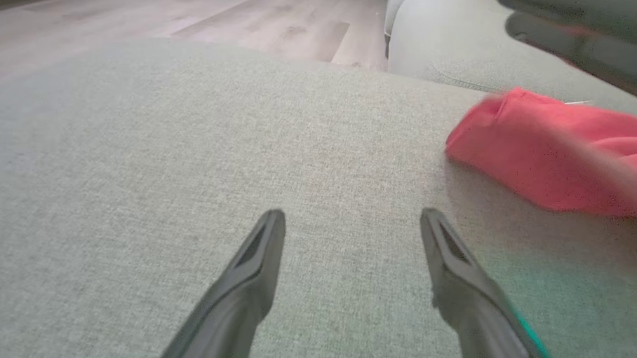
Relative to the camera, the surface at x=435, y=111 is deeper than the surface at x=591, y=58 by 0.202 m.
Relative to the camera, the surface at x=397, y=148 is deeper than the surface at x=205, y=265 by 0.087 m.
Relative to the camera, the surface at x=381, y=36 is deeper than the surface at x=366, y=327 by 1.962 m.
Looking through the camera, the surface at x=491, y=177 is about 0.236 m away.
